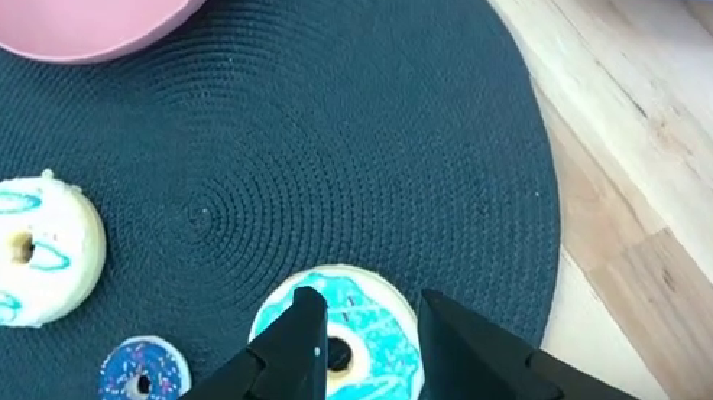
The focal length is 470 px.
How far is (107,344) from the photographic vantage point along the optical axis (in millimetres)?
252

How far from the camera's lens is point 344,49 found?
0.857ft

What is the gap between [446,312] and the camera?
0.303 ft

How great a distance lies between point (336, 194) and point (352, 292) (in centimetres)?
6.0

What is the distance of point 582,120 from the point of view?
239 millimetres

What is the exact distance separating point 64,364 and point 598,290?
0.944 ft

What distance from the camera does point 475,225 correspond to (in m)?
0.235

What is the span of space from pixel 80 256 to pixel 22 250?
0.039 m

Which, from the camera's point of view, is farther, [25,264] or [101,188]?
[101,188]

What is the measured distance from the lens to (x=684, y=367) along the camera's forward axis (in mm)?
214

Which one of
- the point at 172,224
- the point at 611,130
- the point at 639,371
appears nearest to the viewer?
the point at 639,371

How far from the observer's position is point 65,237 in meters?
0.236

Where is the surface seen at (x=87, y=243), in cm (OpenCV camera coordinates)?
(-14.4, 2.3, 24.1)

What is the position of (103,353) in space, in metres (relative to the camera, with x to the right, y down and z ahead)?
(-0.144, 0.087, 0.252)

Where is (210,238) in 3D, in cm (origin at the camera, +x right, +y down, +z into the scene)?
(-8.1, 2.2, 25.4)

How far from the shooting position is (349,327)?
208 millimetres

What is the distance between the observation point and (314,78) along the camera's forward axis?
261mm

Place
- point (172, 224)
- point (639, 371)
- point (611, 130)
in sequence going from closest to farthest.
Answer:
point (639, 371)
point (611, 130)
point (172, 224)

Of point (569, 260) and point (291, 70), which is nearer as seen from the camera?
point (569, 260)

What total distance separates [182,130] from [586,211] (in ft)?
0.717

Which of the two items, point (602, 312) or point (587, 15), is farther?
point (587, 15)

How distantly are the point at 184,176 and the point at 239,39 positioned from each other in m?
0.085

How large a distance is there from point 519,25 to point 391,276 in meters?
0.146
